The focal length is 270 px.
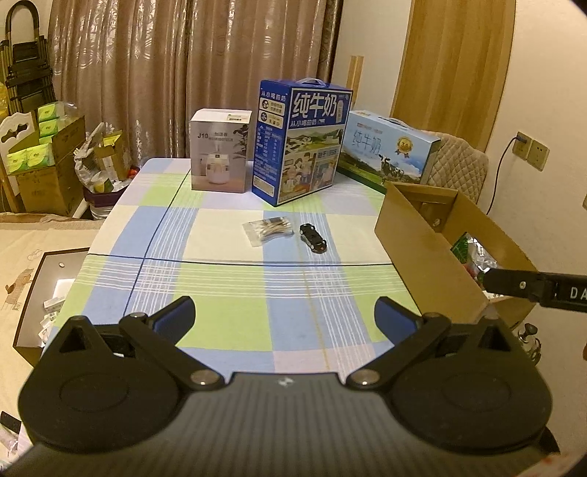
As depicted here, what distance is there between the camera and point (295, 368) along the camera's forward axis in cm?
32.3

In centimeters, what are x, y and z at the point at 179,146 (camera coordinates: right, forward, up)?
(-66.3, 157.0, 53.6)

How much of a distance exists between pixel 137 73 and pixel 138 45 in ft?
0.610

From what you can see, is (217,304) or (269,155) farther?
(269,155)

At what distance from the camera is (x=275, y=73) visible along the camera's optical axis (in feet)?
4.545

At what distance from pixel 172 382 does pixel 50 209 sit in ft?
4.396

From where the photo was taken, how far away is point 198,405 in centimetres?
4.9

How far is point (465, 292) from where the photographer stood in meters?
0.314

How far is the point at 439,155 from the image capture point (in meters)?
0.842

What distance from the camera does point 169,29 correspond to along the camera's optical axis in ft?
3.725

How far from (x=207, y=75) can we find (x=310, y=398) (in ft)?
5.541

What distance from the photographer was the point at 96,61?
1139 mm

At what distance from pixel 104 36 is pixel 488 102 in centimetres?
202.7

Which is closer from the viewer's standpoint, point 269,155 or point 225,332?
point 225,332

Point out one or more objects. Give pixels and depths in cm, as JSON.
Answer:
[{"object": "low light-blue milk case", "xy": [389, 149], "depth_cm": 70.8}, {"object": "tall blue milk carton case", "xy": [303, 141], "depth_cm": 58.5}, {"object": "white product box", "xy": [221, 149], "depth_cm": 59.6}, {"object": "checked tablecloth", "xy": [235, 290], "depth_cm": 42.5}]

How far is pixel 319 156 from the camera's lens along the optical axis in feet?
2.147

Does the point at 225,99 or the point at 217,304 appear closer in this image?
the point at 217,304

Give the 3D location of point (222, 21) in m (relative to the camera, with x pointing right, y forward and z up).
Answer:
(-0.355, 1.176, 1.189)
